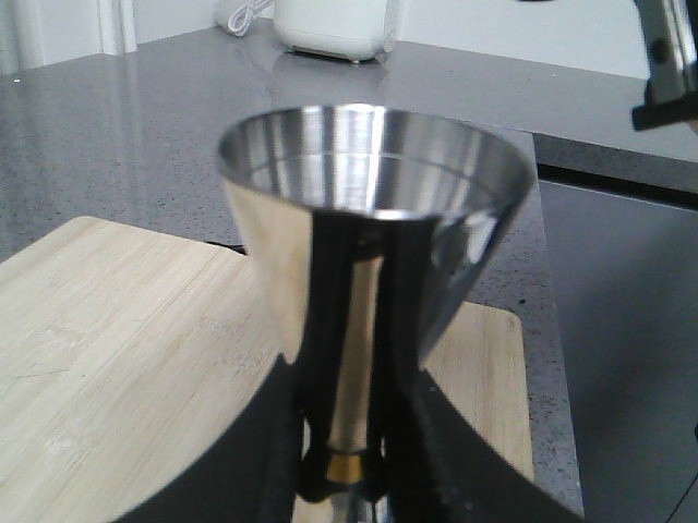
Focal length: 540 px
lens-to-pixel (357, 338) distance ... 7.6 cm.
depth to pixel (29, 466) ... 19.1 cm.
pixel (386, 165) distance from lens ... 10.5 cm.
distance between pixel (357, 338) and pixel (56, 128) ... 54.3 cm.
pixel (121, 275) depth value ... 29.5 cm.
